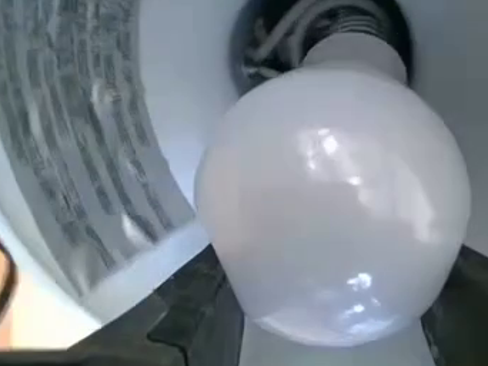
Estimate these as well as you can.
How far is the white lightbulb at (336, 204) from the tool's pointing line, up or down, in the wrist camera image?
up by 2.6 cm
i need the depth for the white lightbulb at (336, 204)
7.2 cm
